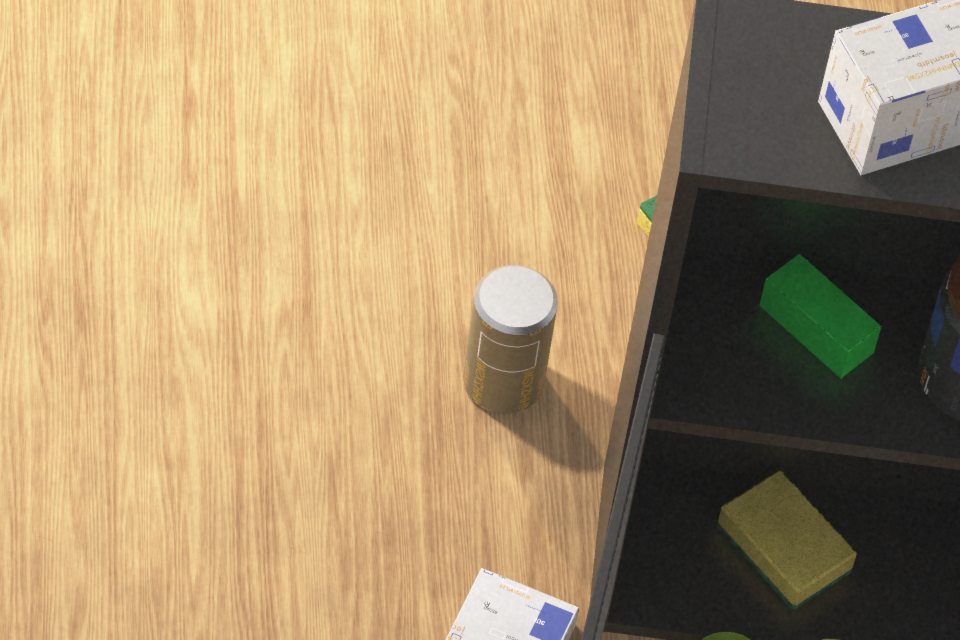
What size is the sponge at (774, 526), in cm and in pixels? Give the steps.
Physical span ≈ 10.0 cm
Endpoints: (744, 492), (829, 586)
Apparent span = √((829 − 744)² + (586 − 492)²) = 127 px
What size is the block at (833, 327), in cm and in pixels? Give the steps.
Physical span ≈ 9.1 cm
Endpoints: (773, 273), (867, 357)
Apparent span = √((867 − 773)² + (357 − 273)²) = 126 px
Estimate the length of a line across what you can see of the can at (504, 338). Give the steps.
Physical span ≈ 6.5 cm
Endpoints: (469, 333), (550, 345)
Apparent span = √((550 − 469)² + (345 − 333)²) = 82 px
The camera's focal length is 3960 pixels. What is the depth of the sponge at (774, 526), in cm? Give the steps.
Depth = focal length × physical span / apparent span = 3960 × 10.0 / 127 = 311.8 cm
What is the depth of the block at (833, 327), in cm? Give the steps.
Depth = focal length × physical span / apparent span = 3960 × 9.1 / 126 = 286.0 cm
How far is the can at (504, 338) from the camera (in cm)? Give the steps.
Depth = focal length × physical span / apparent span = 3960 × 6.5 / 82 = 313.9 cm
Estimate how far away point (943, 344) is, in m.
2.788
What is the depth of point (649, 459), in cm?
314.6
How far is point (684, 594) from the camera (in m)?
3.082
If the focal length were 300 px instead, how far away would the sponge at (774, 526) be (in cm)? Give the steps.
Depth = focal length × physical span / apparent span = 300 × 10.0 / 127 = 23.6 cm
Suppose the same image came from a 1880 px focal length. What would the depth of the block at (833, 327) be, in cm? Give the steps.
Depth = focal length × physical span / apparent span = 1880 × 9.1 / 126 = 135.8 cm
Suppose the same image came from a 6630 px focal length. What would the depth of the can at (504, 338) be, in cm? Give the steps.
Depth = focal length × physical span / apparent span = 6630 × 6.5 / 82 = 525.5 cm
